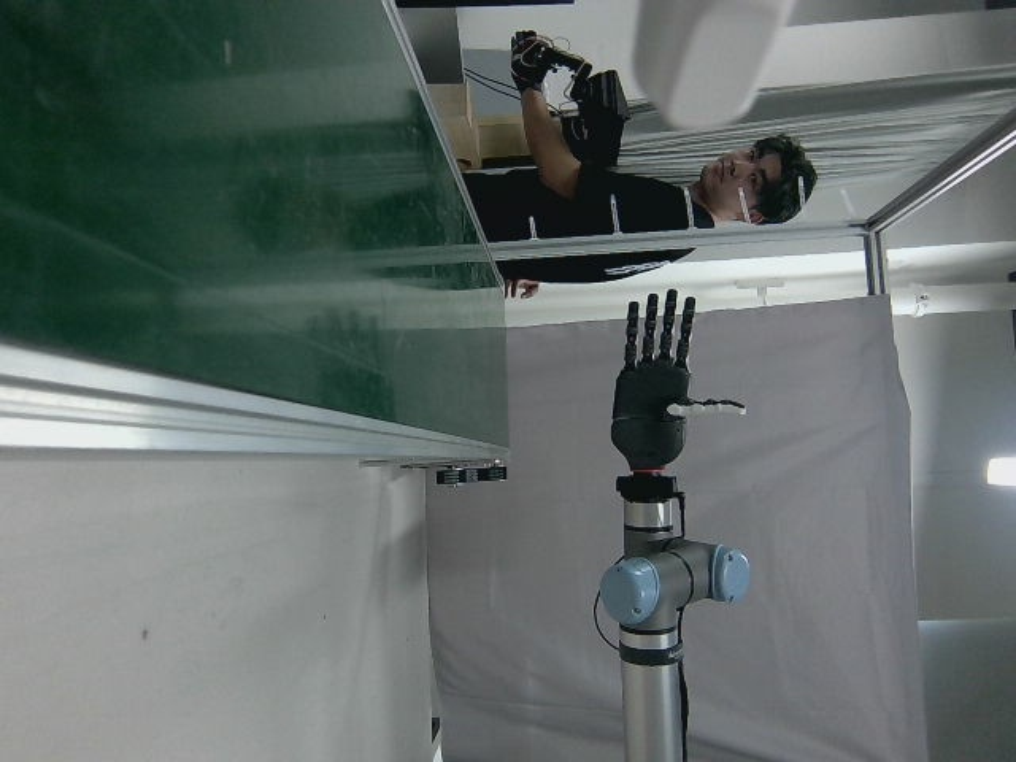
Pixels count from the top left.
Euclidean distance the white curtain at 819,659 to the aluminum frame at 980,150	92 centimeters
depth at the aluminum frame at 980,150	103 centimeters
